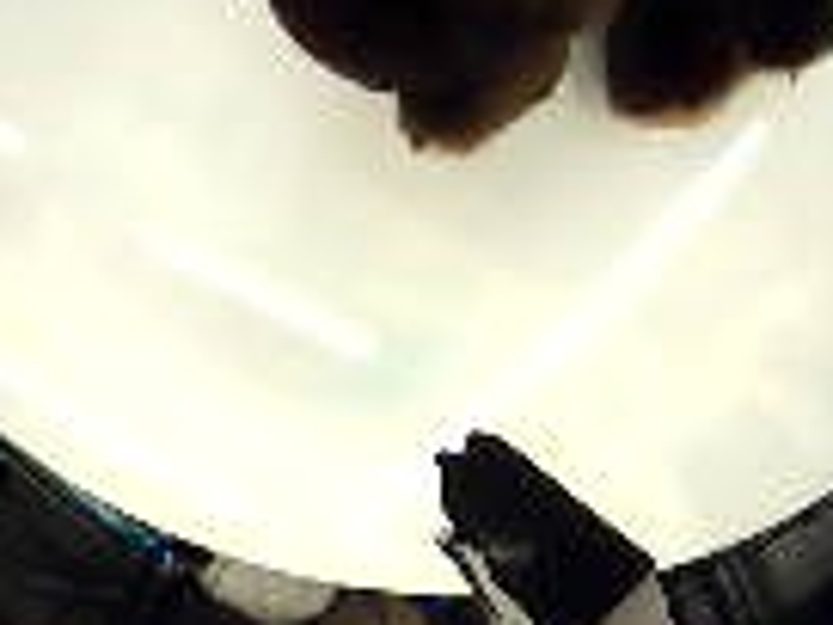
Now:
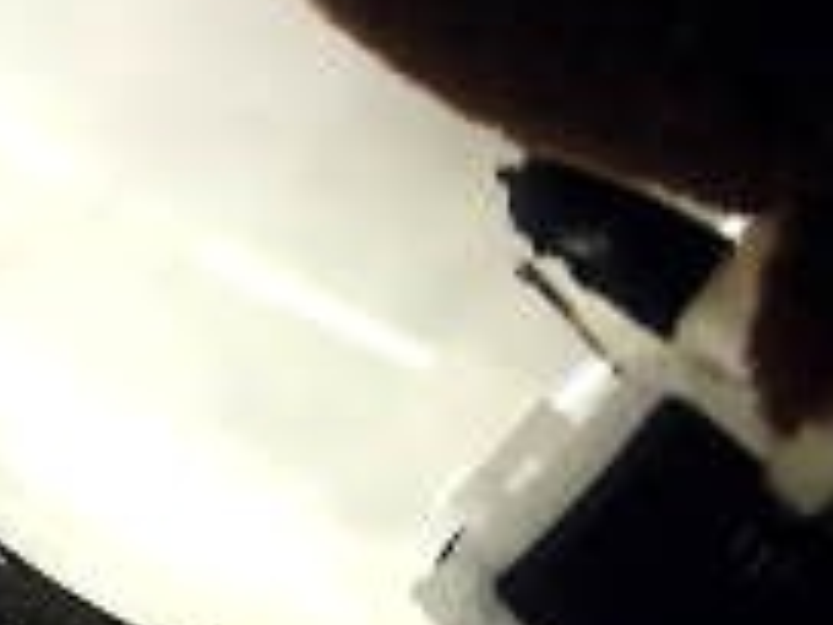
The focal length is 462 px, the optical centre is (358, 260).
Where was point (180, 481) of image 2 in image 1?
[177, 309]
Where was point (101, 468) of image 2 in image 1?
[117, 309]
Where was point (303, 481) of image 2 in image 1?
[262, 298]
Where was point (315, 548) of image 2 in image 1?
[266, 363]
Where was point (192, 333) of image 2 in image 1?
[204, 191]
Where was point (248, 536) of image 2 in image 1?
[219, 357]
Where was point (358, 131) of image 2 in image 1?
[305, 76]
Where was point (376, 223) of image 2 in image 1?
[312, 124]
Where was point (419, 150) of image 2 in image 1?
[334, 86]
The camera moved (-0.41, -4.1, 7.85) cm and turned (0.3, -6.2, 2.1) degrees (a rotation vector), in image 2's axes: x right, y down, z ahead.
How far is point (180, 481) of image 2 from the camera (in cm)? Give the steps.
Same point in image 1: (177, 309)
Lens distortion: too large to triangulate
Estimated depth ≈ 12.7 cm
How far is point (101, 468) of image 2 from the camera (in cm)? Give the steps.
Same point in image 1: (117, 309)
Lens distortion: too large to triangulate
Estimated depth ≈ 13.3 cm
